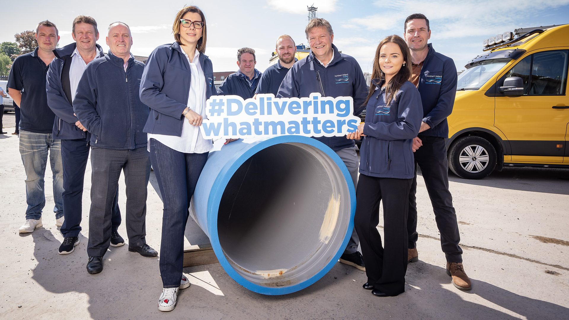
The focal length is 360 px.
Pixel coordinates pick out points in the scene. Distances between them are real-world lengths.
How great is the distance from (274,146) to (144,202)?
1323 millimetres

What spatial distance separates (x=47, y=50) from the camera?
12.3ft

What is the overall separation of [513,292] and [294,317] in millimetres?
1631

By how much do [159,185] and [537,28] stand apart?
740cm

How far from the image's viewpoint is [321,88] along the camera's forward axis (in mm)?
3111

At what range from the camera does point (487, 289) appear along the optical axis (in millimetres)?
2705

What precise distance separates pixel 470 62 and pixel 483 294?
5.49 metres

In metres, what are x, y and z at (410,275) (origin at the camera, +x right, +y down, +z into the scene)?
(1.02, 0.93, 2.94)

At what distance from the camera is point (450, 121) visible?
6246 millimetres

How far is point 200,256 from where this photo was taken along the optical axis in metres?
3.10

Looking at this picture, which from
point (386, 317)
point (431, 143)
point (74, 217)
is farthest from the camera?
point (74, 217)

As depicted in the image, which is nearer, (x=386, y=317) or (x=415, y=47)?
(x=386, y=317)

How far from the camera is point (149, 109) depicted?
327cm

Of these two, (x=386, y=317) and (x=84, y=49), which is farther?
(x=84, y=49)

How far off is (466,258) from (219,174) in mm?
2339

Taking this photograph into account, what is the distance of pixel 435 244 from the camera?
3545mm

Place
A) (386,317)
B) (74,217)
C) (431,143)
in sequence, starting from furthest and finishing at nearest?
(74,217) > (431,143) > (386,317)

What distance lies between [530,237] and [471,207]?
3.46 feet

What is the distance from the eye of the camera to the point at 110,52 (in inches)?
118

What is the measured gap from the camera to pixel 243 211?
3.86 metres

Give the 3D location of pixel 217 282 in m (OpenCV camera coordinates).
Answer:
(-0.52, 0.95, 2.83)

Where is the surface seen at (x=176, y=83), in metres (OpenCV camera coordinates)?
(-0.75, -0.53, 2.51)
